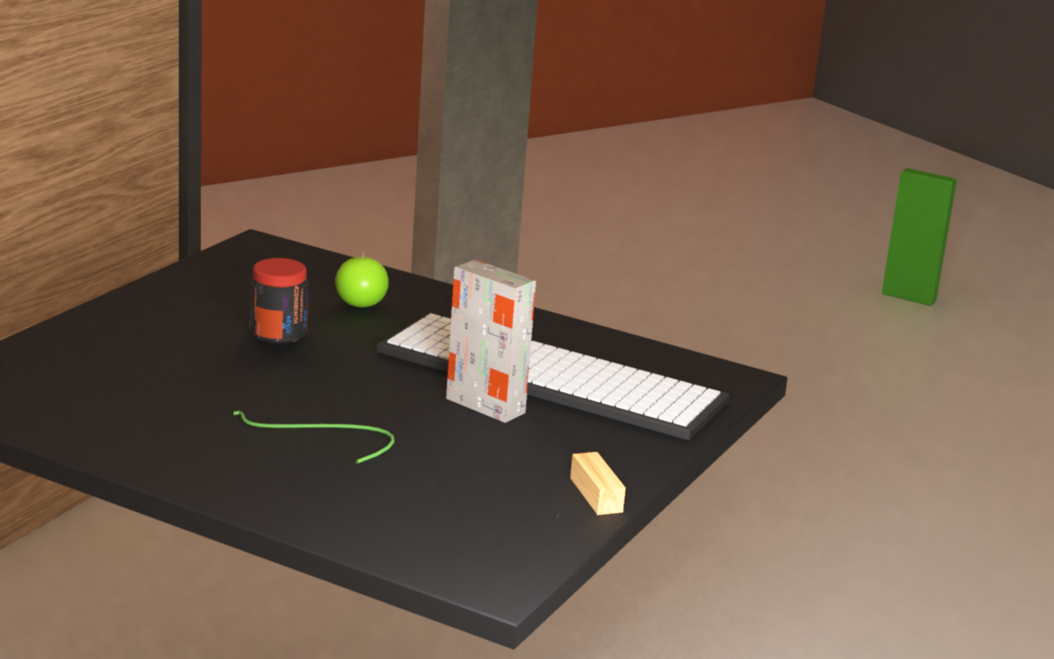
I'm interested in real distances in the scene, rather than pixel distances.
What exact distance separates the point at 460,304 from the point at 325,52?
10.105ft

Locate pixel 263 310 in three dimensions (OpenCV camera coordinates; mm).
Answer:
(-336, -24, 2371)

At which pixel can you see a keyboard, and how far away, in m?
(579, 381), 2.311 m

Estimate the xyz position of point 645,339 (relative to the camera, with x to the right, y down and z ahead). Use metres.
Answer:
(0.159, 0.014, 2.492)

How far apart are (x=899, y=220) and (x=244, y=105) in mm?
1787

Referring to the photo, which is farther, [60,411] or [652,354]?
[652,354]

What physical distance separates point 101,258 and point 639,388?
1352 millimetres

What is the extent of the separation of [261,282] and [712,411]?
0.592 meters

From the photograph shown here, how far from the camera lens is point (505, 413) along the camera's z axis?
2222 mm

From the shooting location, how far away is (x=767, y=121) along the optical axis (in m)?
6.076

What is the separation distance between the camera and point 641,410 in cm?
224.7

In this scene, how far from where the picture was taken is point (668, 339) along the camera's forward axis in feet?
14.247

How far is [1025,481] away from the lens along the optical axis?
3.799 m

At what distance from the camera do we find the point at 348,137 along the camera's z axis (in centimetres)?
531.9

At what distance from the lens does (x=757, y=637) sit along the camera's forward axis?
3.176m

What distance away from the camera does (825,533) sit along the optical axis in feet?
11.597

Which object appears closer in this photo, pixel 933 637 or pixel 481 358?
pixel 481 358

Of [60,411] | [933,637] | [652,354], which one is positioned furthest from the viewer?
[933,637]
